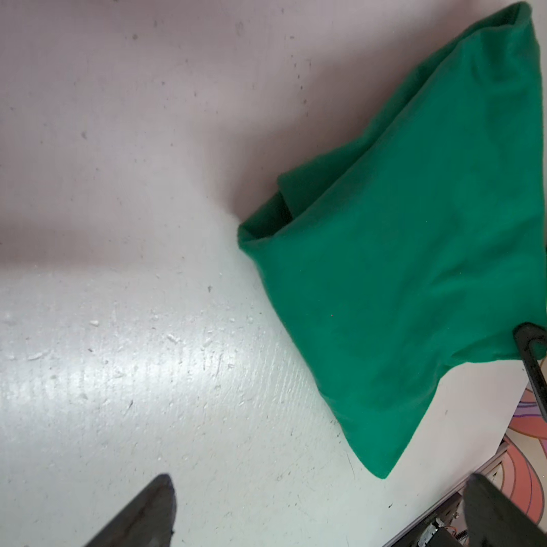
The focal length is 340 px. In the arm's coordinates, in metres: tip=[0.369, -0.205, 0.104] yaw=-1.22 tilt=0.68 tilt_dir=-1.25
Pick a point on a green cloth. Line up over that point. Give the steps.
Green cloth: pixel (393, 244)
Where the gripper would land: (189, 344)
Gap right in the image ≈ 0.106 m
Gap up in the image ≈ 0.030 m
Image right, in the arm's axes = (cos(yaw), sin(yaw)) = (cos(-1.22), sin(-1.22)) = (0.344, -0.939)
Image up, in the arm's axes = (-sin(yaw), cos(yaw)) = (0.939, 0.344)
Move = gap right × image right + gap up × image up = 0.106 × (0.344, -0.939) + 0.030 × (0.939, 0.344) = (0.065, -0.089) m
Target = tip + move = (0.369, -0.205) + (0.065, -0.089) = (0.434, -0.294) m
Distance to move = √(0.065² + (-0.089)²) = 0.110 m
Lined up before moving (within 0.02 m)? 0.110 ≥ 0.02, so no
